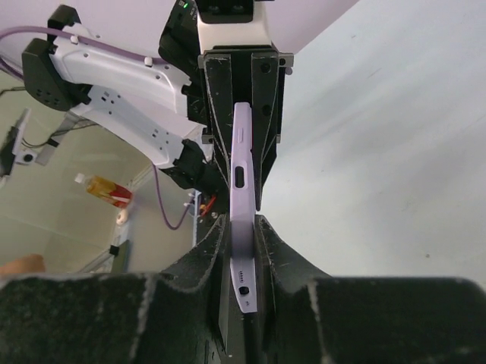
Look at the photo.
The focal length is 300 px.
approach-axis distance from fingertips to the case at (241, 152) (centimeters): 6.0
